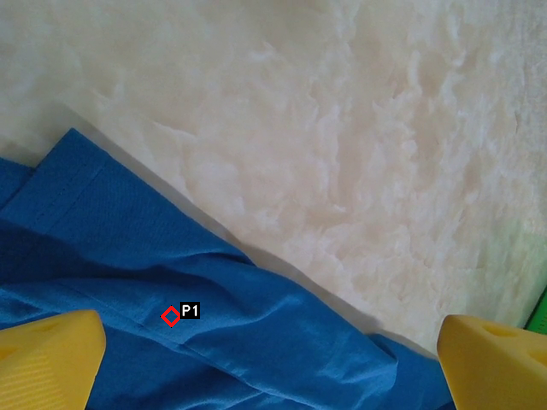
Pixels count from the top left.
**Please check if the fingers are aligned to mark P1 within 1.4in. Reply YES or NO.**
NO

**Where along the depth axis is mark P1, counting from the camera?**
Somewhere near 6.8in.

